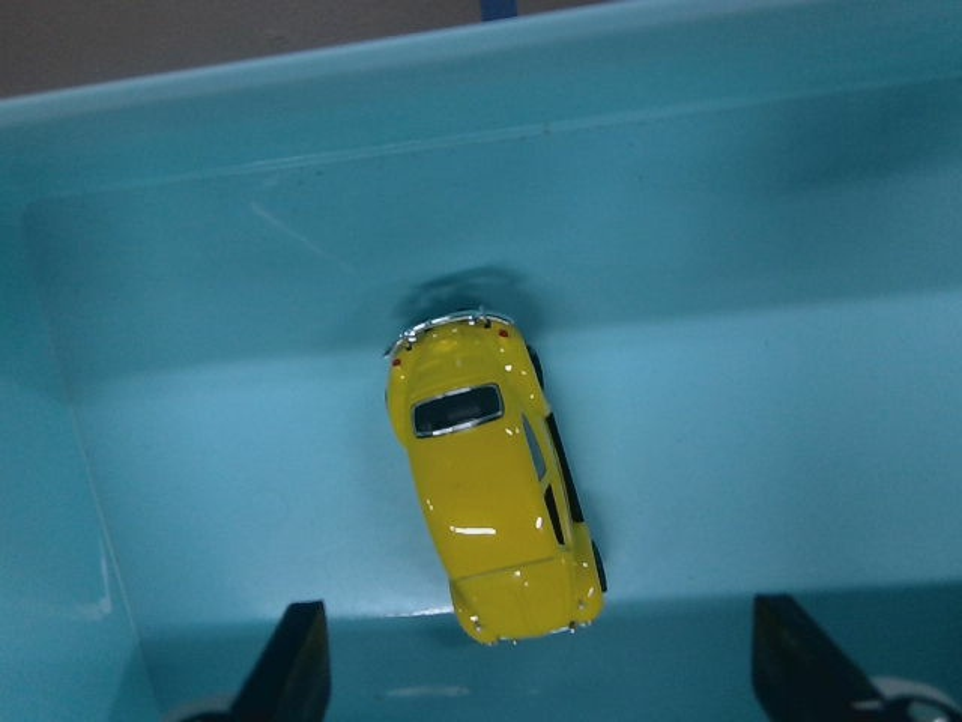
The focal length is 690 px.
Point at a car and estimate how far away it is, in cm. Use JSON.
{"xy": [472, 420], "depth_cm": 19.3}
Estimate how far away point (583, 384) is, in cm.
22.2
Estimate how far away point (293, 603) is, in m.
0.141
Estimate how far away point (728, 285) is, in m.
0.210
